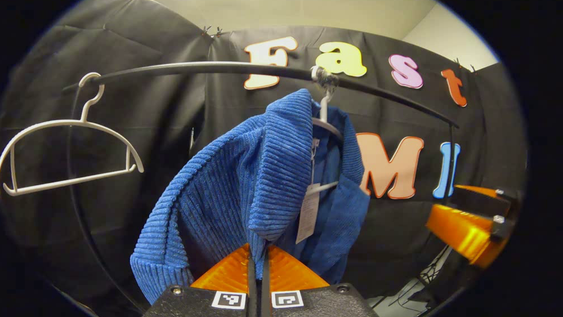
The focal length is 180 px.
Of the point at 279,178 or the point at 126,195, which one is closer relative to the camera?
the point at 279,178

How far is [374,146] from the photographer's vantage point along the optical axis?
25.21 inches

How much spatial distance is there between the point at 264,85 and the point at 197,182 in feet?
2.455

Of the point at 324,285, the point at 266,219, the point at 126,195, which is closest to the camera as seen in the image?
the point at 324,285

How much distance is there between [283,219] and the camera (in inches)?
4.78

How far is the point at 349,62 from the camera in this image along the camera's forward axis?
673 millimetres

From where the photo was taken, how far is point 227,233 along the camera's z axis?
122 millimetres

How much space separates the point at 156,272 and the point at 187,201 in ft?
0.185

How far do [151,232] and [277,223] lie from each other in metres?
0.084

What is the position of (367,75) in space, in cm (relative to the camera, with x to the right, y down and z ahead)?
(39.9, -42.1, 66.5)

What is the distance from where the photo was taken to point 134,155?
30.2 cm

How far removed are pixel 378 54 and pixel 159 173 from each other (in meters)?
1.175

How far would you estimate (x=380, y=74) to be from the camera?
656 mm

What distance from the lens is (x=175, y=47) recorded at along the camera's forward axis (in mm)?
569

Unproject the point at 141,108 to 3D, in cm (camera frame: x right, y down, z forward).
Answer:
(-48.9, -20.9, 47.1)

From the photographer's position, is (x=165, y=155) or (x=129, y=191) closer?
(x=129, y=191)

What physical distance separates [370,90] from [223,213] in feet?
0.917

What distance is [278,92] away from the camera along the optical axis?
2.427 ft

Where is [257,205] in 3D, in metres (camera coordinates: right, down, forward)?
(-0.015, 0.034, 0.110)

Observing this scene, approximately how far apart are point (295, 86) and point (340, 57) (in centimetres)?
28.6

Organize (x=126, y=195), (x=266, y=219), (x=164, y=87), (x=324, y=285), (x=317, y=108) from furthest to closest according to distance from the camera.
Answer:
(x=164, y=87), (x=126, y=195), (x=317, y=108), (x=266, y=219), (x=324, y=285)

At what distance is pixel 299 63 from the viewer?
71.5cm

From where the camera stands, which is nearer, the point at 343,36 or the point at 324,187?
the point at 324,187
